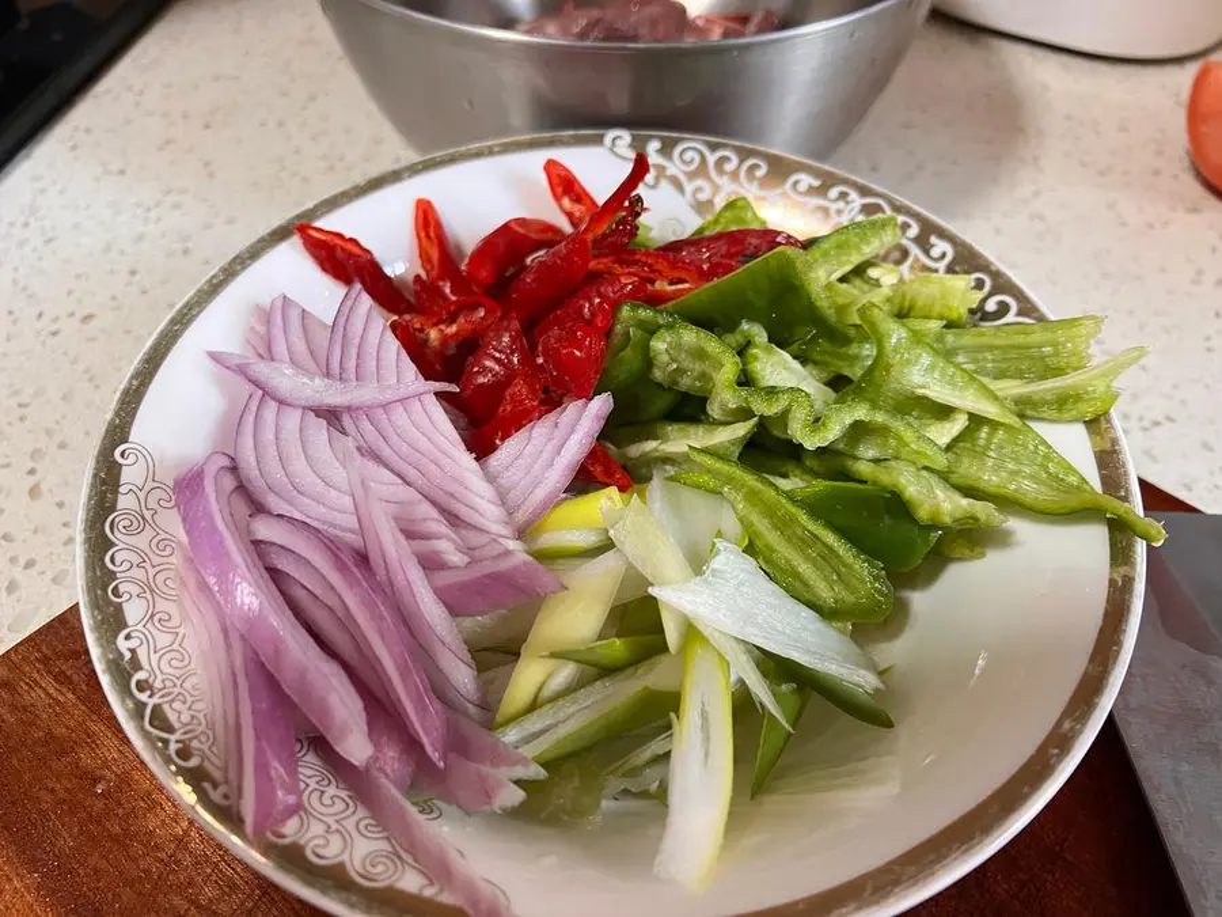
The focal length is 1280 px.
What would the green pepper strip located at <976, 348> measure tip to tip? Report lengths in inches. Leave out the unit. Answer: 2.6
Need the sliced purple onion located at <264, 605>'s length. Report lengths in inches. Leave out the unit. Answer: 2.4
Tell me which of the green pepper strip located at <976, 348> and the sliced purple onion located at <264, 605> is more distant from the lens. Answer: green pepper strip
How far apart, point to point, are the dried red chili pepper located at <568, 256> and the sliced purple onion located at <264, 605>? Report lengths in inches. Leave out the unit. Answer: 4.2
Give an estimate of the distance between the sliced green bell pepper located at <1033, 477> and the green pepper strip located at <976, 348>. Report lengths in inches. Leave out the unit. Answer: 1.5
